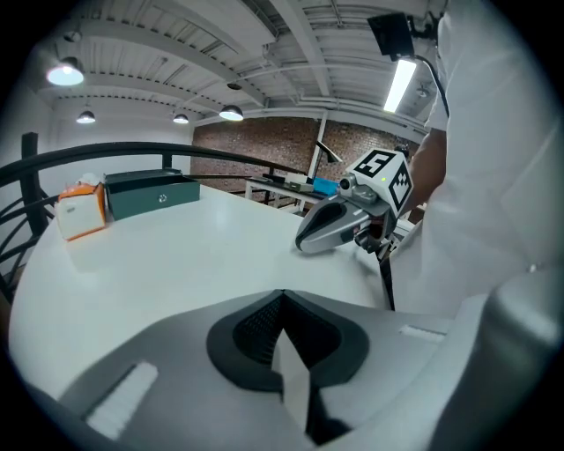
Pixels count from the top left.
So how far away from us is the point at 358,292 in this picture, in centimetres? 16.7 centimetres from the camera.
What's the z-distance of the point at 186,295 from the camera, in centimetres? The depth is 10.8 centimetres.
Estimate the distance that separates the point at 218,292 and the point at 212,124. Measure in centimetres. Roughly 575.3 centimetres.
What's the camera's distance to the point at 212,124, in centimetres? 380.2 centimetres, roughly.
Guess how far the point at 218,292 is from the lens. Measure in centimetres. 12.5 centimetres, roughly.
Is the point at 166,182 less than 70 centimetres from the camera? yes
